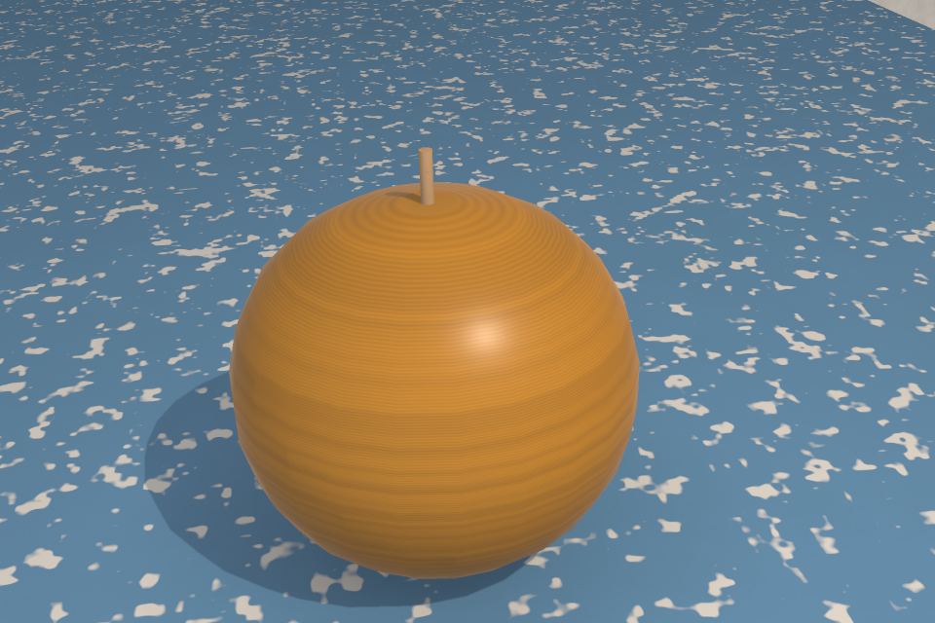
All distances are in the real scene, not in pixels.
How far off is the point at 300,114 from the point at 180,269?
17.1 centimetres

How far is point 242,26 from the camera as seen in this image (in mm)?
676

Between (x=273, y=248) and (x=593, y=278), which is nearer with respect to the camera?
(x=593, y=278)

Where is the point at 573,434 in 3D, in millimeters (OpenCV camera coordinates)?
(18, 21, 185)

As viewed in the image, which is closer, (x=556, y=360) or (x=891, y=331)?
(x=556, y=360)

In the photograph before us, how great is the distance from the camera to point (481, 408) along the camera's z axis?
0.580 feet

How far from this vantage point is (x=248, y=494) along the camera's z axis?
24.4 centimetres

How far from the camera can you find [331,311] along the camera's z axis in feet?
0.598

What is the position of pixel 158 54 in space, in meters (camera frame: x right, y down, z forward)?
(-0.177, -0.147, 0.618)

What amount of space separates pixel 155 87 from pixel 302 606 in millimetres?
405

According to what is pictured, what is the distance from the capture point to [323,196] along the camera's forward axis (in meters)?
0.410

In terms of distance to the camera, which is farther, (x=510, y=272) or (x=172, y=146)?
(x=172, y=146)

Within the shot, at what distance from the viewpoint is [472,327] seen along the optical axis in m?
0.178

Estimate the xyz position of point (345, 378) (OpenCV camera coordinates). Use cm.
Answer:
(-2.0, 1.1, 17.8)

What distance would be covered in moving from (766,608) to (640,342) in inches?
4.21

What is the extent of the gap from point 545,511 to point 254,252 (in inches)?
7.94

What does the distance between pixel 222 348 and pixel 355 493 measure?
134mm

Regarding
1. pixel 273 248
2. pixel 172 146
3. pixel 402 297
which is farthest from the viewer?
pixel 172 146

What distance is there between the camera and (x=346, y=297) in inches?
7.18

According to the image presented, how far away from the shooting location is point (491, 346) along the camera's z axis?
17.8 centimetres

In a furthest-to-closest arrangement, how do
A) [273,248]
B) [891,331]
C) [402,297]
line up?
[273,248] > [891,331] > [402,297]

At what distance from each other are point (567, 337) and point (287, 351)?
4.8 centimetres

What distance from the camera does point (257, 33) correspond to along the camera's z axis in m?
0.658
